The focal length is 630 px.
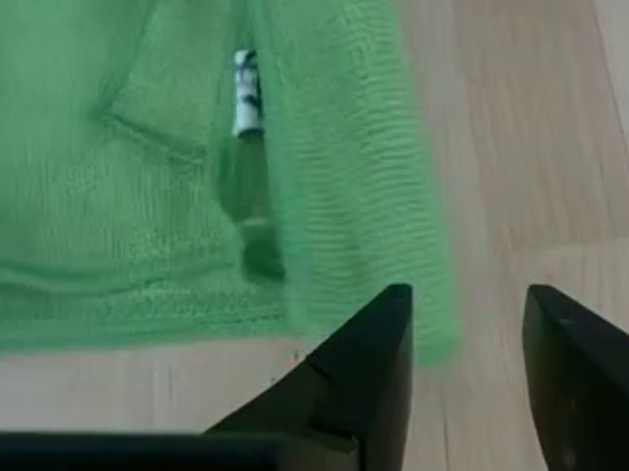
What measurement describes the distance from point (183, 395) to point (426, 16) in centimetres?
12.7

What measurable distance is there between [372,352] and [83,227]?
113mm

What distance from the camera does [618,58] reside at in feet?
0.586

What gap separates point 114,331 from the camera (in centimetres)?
16.6

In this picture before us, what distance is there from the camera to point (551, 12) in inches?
7.21

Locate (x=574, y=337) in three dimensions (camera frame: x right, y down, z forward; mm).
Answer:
(34, 13, 78)

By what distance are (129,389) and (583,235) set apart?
127 millimetres

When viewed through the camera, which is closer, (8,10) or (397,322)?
(397,322)

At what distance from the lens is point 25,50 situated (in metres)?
0.181

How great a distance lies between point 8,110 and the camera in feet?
0.584

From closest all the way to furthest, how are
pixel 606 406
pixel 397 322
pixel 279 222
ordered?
1. pixel 606 406
2. pixel 397 322
3. pixel 279 222

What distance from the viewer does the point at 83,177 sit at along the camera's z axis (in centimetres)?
17.2

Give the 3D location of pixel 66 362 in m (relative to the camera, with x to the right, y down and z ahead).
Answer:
(-0.061, 0.032, 0.168)

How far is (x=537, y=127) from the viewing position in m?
0.175

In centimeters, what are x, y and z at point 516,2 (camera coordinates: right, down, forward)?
(6.3, -7.3, 18.5)

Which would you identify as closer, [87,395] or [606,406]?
[606,406]

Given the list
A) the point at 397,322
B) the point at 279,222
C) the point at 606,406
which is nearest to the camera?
the point at 606,406

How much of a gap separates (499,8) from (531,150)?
0.048 m

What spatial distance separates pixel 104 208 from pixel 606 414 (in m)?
0.136

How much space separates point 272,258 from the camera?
6.44 inches

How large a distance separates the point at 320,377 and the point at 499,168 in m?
0.119

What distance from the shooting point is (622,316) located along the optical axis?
0.161 meters
